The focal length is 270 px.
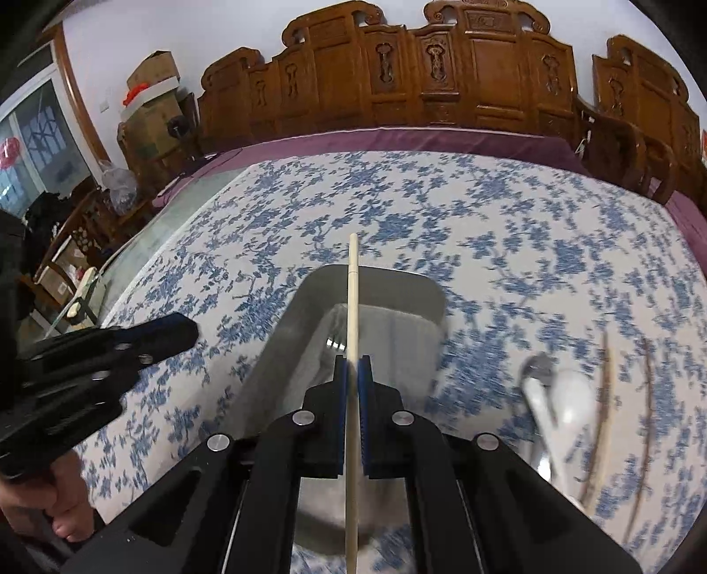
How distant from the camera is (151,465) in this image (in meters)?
0.19

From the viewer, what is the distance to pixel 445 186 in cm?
38.6

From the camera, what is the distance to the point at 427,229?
12.77 inches

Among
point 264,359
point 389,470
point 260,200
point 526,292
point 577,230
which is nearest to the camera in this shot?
point 389,470

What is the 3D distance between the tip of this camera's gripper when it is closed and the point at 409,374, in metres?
0.10

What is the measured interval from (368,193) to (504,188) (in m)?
0.22

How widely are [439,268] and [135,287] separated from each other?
53.7 cm

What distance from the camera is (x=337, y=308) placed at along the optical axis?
0.878ft

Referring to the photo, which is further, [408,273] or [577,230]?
[577,230]

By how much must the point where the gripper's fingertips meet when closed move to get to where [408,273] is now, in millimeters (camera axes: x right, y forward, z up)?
(43, 83, 56)

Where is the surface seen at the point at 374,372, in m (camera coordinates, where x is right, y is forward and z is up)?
(0.019, 0.220, -0.062)

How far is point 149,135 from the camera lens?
1.12 meters

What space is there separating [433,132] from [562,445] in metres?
1.03

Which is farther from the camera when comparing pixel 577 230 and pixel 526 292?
pixel 577 230

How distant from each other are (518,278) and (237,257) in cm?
36.4

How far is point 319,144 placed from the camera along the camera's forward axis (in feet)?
3.22

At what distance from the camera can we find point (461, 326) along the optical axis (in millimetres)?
231

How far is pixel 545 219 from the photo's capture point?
0.30 metres

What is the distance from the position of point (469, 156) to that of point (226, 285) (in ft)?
1.60

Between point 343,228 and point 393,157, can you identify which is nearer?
point 343,228

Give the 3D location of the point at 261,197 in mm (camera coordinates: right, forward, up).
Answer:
(-180, 498, 202)

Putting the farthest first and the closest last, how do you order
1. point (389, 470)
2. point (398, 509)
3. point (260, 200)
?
point (260, 200) → point (398, 509) → point (389, 470)

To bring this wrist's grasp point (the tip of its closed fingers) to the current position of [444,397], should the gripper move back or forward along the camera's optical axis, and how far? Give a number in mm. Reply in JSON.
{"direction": "forward", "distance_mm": 66}

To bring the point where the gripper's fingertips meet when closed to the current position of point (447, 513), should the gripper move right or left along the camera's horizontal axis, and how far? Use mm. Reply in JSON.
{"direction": "right", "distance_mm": 20}

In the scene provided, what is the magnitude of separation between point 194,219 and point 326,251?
0.39 metres

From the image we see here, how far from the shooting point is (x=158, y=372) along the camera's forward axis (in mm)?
269

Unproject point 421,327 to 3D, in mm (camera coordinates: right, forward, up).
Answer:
(62, 237, -26)
